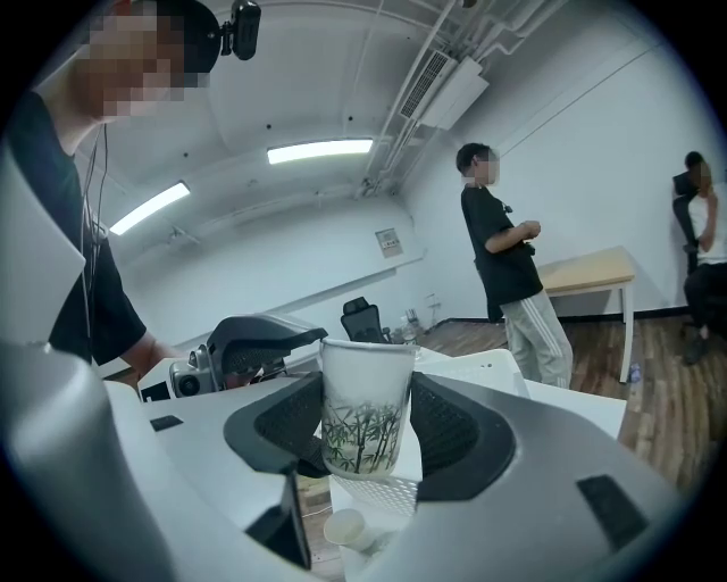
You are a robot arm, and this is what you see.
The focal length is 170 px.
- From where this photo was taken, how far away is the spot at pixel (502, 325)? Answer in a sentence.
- The distance between the camera and the spot at pixel (502, 325) comes out to 2.14 m.
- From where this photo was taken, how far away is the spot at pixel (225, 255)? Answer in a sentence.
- The distance between the camera and the spot at pixel (225, 255) comes out to 2.44 m.
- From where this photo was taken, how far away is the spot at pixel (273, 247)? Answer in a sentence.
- The distance between the camera and the spot at pixel (273, 247) comes out to 2.67 m.
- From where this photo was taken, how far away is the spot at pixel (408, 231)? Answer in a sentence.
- The distance between the camera and the spot at pixel (408, 231) comes out to 3.37 m.
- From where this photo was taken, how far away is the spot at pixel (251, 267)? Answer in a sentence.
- The distance between the camera and the spot at pixel (251, 267) comes out to 2.54 m.
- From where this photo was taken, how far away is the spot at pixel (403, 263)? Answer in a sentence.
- The distance between the camera and the spot at pixel (403, 263) comes out to 3.25 m.
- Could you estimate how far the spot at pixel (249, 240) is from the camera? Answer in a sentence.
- In camera coordinates, the spot at pixel (249, 240) has a depth of 2.57 m.
